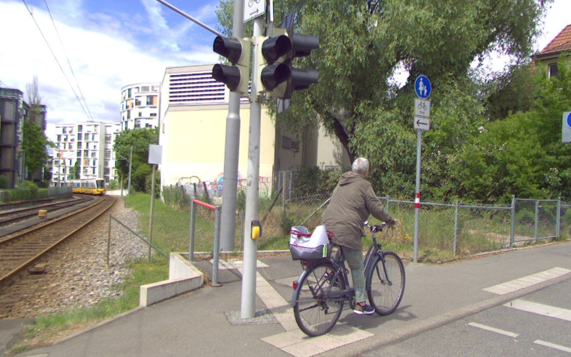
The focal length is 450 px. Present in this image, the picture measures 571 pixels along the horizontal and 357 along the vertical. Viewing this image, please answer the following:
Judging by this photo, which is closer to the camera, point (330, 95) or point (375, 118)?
point (375, 118)

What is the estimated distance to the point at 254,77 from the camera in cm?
493

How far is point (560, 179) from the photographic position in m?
14.3

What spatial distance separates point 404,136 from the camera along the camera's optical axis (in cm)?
1940

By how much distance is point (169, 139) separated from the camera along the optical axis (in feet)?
109

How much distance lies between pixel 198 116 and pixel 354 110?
12473mm

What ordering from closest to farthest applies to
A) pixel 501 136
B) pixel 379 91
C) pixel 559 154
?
pixel 559 154, pixel 501 136, pixel 379 91

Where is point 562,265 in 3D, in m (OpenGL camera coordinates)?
(5.07, -1.53, -8.31)

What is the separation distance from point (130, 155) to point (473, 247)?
60.9 metres

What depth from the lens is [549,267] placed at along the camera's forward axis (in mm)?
8067

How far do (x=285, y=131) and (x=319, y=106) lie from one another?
8.36 metres

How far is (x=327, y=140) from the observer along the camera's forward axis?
35.0 metres

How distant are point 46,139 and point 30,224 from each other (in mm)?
56510

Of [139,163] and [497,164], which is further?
[139,163]

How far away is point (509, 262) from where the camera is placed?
8333 millimetres

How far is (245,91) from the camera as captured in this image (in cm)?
482

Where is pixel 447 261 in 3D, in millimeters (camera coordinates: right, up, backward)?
(2971, -1463, -8253)

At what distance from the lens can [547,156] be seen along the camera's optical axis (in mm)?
14584

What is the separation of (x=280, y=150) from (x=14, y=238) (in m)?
19.2

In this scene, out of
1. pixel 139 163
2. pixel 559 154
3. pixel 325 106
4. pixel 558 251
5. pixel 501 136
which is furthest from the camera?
pixel 139 163

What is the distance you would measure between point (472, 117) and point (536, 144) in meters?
6.13

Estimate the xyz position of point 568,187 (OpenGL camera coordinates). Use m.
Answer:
(9.11, -0.27, -14.62)

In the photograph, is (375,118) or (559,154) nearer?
(559,154)
